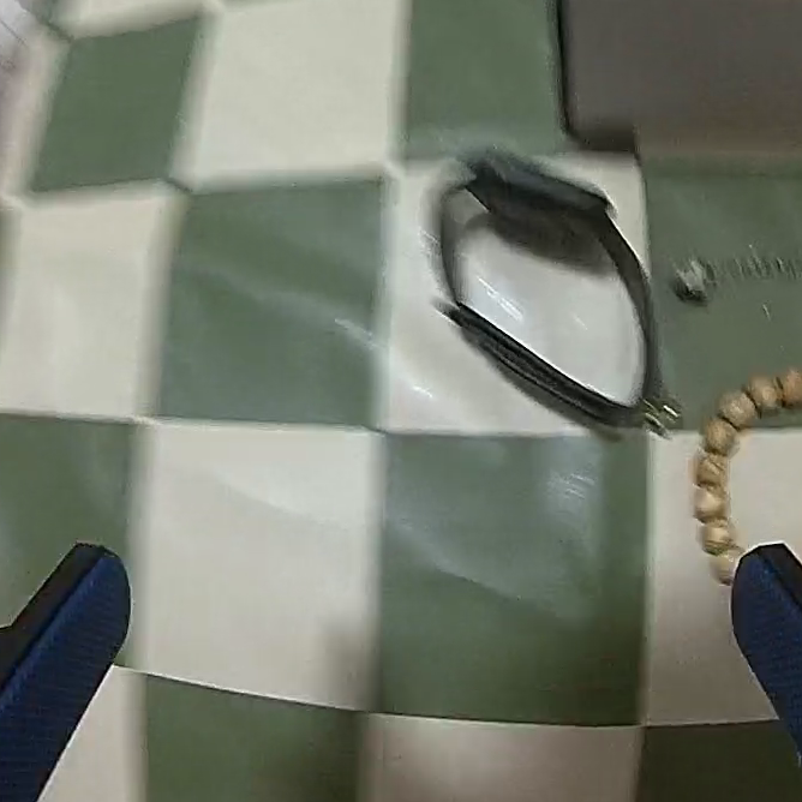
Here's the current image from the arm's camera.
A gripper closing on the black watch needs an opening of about 54 mm.
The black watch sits 187 mm from the camera.
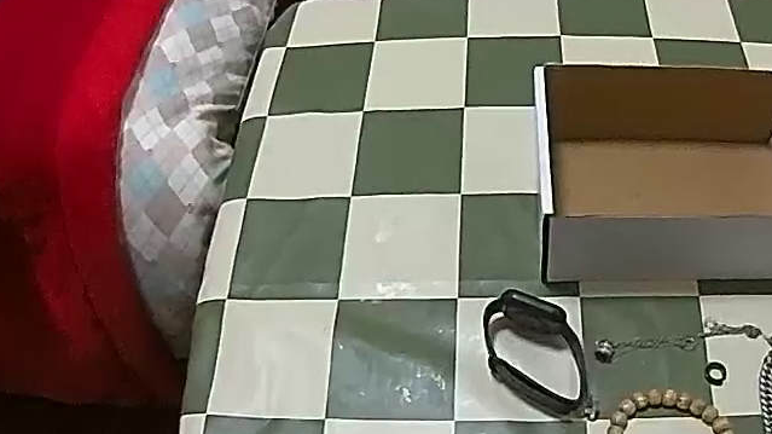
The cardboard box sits 511 mm from the camera.
